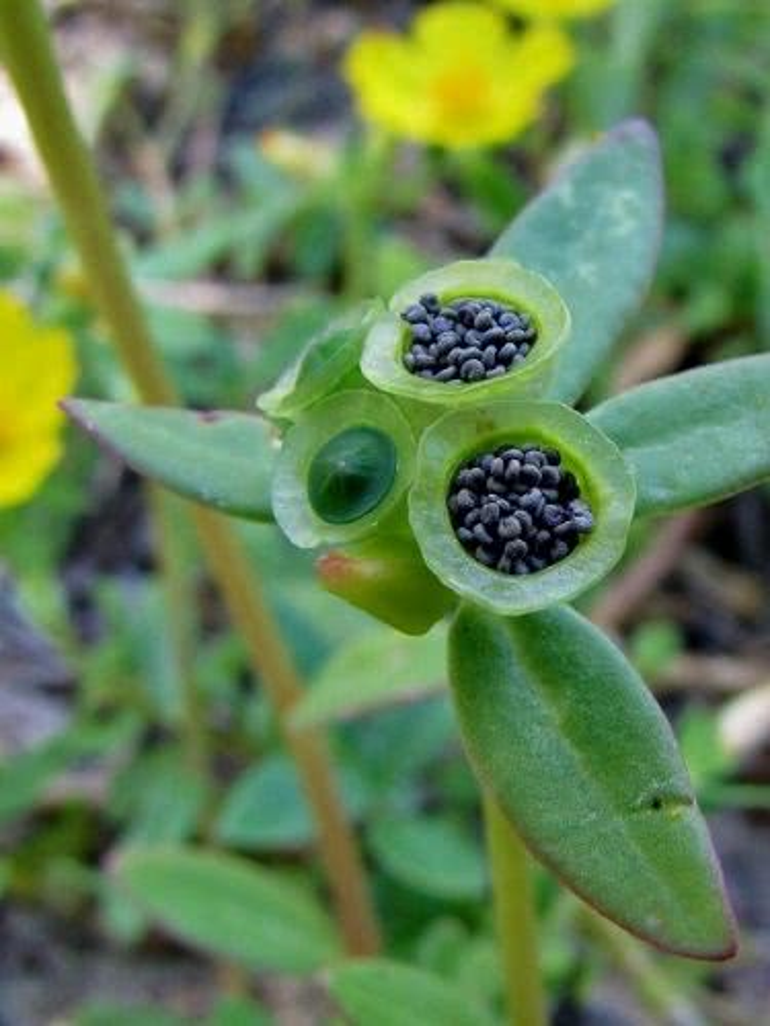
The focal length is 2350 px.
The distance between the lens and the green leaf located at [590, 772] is 0.082 m.
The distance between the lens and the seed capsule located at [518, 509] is 0.081 m.
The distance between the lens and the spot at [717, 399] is 0.090 m.
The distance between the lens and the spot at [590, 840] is 0.080 m.
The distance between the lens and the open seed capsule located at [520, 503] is 0.082 m.
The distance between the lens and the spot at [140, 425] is 0.089 m.
